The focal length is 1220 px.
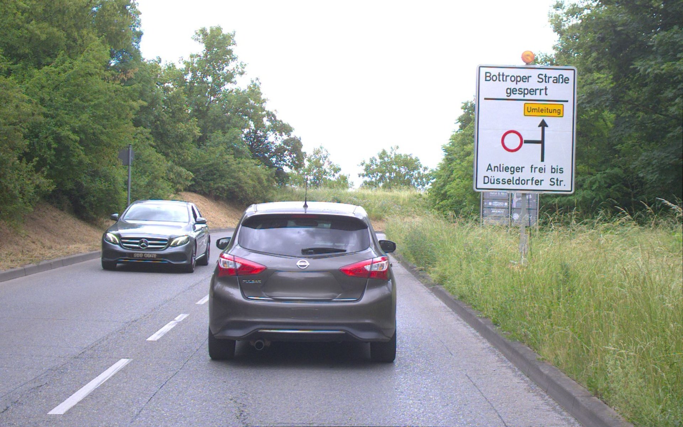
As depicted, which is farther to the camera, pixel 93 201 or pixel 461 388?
pixel 93 201

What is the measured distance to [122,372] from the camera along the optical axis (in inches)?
427

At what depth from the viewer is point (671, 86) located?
27257 millimetres

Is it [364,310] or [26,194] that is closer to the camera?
[364,310]

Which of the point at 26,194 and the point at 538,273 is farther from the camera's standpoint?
the point at 26,194

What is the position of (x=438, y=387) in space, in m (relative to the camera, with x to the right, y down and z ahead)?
(0.84, 1.50, 10.34)

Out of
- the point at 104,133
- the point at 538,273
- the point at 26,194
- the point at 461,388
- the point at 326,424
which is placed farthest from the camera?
the point at 104,133

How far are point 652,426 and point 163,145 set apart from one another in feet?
168

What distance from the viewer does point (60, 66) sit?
34844mm

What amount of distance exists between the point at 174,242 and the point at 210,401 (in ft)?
51.2

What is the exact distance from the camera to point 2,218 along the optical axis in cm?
2798

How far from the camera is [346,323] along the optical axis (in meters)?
10.7

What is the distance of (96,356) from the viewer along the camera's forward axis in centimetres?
1203

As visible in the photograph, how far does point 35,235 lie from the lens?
27.5 metres

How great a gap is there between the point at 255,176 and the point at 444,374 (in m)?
58.2

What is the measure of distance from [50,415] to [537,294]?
565cm

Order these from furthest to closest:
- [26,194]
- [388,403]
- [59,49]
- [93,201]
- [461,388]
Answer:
[93,201]
[59,49]
[26,194]
[461,388]
[388,403]

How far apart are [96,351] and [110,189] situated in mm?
27779

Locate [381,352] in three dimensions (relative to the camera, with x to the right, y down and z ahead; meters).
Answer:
(0.39, 1.31, 11.17)

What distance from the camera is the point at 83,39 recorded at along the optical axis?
35.6m

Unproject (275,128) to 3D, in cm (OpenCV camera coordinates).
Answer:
(-397, -497, 7600)

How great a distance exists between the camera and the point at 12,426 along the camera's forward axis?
8240mm

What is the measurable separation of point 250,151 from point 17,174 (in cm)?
4450
